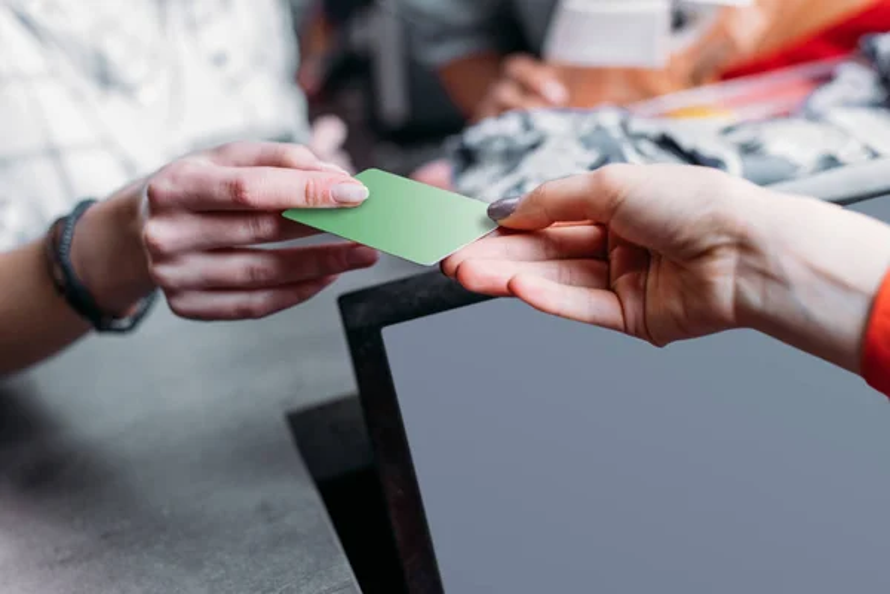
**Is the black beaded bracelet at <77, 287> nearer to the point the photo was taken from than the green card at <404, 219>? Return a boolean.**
False

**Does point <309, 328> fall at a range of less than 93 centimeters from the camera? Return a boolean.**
True

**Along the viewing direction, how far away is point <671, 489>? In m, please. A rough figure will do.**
Its depth is about 0.53 meters.

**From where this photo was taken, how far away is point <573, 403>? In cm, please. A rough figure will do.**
It's 52 centimeters away.

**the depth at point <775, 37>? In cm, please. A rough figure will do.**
Looks like 76 centimeters.

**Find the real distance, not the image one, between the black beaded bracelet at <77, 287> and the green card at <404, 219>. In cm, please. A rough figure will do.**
Somewhere around 20 centimeters.

